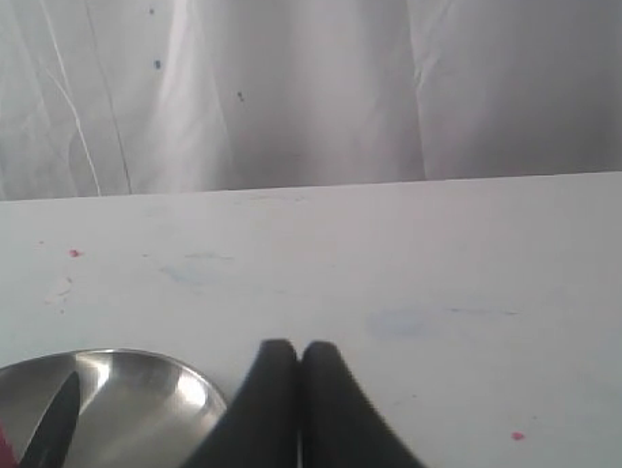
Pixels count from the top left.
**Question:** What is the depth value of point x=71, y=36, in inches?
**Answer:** 32.4 in

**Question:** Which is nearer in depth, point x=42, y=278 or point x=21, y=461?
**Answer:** point x=21, y=461

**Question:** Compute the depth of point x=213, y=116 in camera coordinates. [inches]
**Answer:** 32.1 in

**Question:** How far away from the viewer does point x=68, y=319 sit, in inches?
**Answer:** 22.1 in

